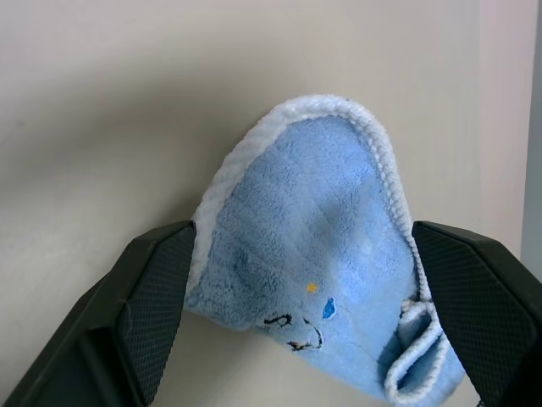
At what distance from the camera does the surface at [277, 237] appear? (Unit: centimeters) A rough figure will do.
about 11 cm

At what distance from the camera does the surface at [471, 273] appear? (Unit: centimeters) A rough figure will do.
about 7 cm

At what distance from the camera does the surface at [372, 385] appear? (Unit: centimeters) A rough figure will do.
about 17 cm

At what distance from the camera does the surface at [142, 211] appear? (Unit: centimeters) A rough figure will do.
about 10 cm

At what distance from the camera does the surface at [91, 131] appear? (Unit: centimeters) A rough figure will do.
about 9 cm

